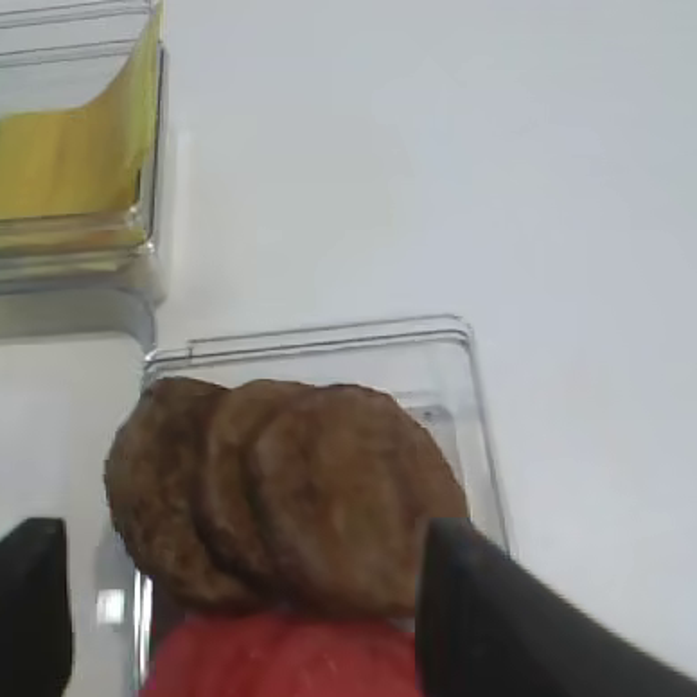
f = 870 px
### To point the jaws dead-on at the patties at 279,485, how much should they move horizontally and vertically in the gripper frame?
Move the gripper 1.3 centimetres to the right and 7.3 centimetres down.

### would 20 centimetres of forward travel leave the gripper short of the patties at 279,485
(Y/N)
N

